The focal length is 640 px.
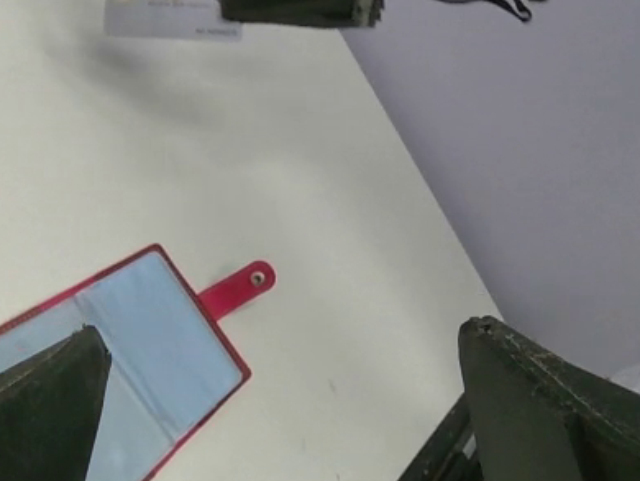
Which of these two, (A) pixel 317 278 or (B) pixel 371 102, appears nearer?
(A) pixel 317 278

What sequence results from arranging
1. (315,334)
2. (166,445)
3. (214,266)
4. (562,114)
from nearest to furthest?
(166,445), (214,266), (315,334), (562,114)

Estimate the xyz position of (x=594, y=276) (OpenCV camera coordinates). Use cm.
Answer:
(32.9, 4.3, 77.0)

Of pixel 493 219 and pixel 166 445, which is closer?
pixel 166 445

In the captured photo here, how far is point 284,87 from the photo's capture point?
2.116 ft

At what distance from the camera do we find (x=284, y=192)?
552 mm

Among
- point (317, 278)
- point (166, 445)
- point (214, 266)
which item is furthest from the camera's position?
point (317, 278)

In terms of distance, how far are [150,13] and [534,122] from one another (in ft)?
1.662

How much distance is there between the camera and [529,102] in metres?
0.769

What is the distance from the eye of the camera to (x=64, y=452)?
12.2 centimetres

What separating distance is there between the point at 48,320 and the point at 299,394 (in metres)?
0.188

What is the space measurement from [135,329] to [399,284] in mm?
336

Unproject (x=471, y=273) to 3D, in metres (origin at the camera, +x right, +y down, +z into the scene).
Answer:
(0.187, 0.041, 0.796)

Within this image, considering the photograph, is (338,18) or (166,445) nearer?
(166,445)

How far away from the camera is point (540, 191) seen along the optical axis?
2.564 feet

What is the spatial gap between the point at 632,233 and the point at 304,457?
514 mm

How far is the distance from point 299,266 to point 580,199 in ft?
1.357

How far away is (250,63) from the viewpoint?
0.615m

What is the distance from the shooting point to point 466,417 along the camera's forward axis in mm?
617

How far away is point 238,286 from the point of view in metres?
0.421

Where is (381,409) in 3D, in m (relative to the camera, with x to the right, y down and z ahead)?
(0.049, 0.134, 0.509)

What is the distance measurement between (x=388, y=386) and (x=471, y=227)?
1.162 feet

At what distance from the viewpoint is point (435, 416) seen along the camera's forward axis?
1.873ft
